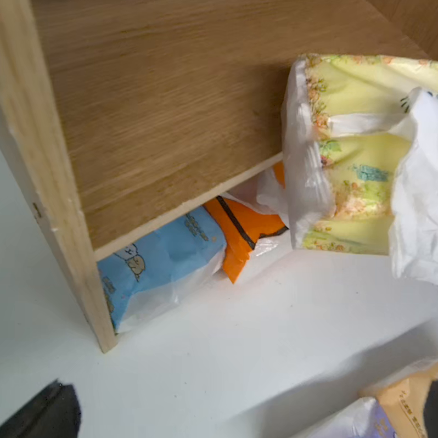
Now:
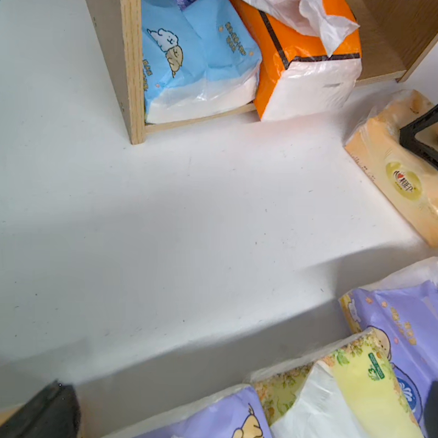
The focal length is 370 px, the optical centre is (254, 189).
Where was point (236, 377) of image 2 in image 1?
out of view
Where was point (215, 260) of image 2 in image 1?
[129, 424]
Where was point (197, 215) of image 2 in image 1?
[112, 371]
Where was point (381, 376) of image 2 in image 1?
out of view
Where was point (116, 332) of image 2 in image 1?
out of view
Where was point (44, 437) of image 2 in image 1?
on the gripper
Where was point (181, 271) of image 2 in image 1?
out of view
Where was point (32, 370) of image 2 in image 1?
out of view
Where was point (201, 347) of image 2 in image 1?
out of view
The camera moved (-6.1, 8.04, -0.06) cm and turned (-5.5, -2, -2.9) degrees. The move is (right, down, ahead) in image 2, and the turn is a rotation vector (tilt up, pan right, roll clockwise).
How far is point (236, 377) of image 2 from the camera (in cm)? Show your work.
Same point in image 1: out of view, so can't triangulate
Estimated depth ~ 26.6 cm
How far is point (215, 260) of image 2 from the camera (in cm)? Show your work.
Same point in image 1: (129, 424)
Lens distortion: small, but non-square pixels can throw off triangulation
Estimated depth ~ 29.8 cm
